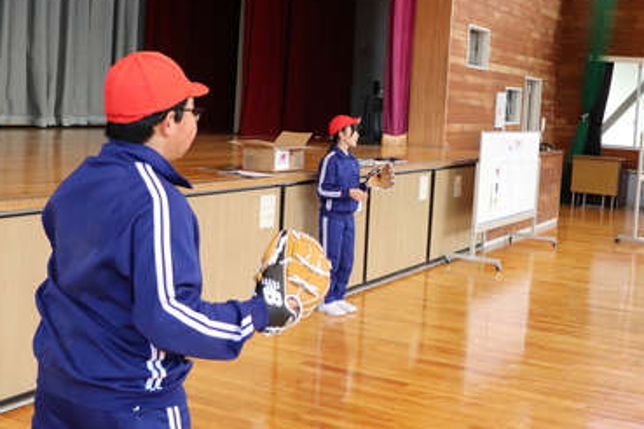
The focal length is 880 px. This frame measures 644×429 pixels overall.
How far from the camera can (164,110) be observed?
1.91 meters

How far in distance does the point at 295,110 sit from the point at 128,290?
11.1 meters

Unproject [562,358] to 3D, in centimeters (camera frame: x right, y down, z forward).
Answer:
(148, 89, 536)

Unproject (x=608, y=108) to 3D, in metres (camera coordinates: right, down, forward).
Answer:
(4.87, -1.79, 14.60)

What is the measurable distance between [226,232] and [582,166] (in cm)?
986

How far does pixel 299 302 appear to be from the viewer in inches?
80.0

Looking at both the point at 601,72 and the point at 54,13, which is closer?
the point at 54,13

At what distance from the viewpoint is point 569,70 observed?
14.5m

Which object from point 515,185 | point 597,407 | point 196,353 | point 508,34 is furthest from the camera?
point 508,34

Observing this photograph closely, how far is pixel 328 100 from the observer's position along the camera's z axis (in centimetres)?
1347

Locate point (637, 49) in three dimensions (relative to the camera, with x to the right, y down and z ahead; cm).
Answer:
(517, -270, 1395)

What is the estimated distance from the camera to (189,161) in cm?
663

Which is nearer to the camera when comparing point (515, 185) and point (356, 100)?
point (515, 185)

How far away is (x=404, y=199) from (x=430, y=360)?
253cm

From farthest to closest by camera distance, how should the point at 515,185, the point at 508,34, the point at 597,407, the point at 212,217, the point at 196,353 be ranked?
the point at 508,34
the point at 515,185
the point at 212,217
the point at 597,407
the point at 196,353

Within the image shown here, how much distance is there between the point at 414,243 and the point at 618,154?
788 centimetres

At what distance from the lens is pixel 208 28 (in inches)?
506

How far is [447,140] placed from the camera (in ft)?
32.6

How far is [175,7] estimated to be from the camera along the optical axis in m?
12.2

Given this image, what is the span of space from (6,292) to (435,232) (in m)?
4.87

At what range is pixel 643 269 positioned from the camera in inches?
342

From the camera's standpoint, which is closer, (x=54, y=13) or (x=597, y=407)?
(x=597, y=407)

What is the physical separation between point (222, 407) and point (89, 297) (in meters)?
2.54
